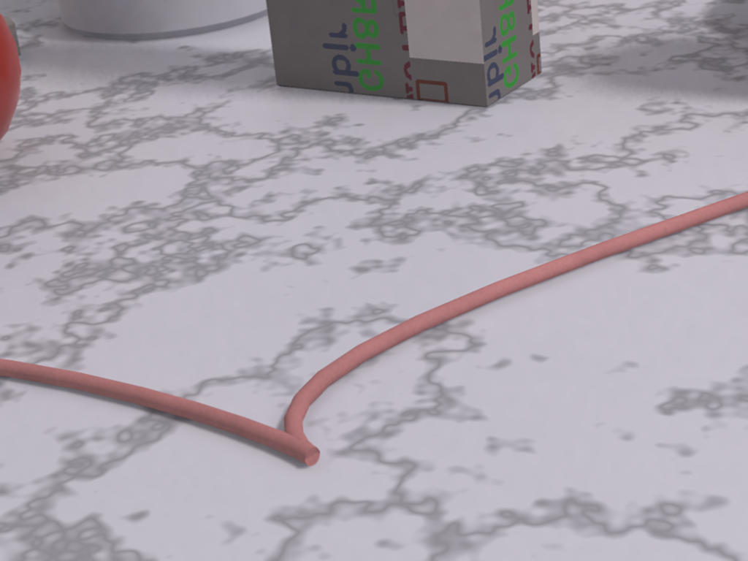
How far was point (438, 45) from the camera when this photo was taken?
0.561 metres

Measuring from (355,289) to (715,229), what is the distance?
0.099 meters

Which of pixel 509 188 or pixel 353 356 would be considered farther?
pixel 509 188

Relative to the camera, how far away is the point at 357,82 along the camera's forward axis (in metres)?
0.586

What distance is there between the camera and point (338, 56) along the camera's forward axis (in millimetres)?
586

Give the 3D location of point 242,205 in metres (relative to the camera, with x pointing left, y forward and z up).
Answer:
(0.040, 0.498, 0.023)

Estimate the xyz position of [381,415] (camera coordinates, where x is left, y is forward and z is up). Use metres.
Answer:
(-0.002, 0.368, -0.030)

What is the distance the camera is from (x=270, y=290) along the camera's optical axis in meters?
0.438

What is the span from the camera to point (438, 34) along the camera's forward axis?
0.559 meters

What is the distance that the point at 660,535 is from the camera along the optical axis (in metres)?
0.314

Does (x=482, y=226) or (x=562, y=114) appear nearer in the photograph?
(x=482, y=226)

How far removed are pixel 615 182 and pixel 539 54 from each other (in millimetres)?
114

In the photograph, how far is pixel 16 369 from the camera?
1.316 feet

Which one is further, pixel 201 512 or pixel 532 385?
pixel 532 385

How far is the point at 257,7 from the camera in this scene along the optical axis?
0.695m

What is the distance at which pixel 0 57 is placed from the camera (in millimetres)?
525

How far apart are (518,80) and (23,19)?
0.271 meters

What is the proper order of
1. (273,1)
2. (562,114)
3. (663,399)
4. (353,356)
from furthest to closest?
(273,1)
(562,114)
(353,356)
(663,399)

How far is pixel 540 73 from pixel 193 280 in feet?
0.627

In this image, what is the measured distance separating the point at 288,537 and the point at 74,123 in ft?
0.985

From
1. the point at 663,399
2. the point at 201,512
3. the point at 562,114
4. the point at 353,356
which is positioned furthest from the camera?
the point at 562,114

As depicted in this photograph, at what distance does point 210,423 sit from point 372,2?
24.0 cm

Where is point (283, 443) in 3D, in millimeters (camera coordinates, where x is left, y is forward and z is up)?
(20, 354, -35)
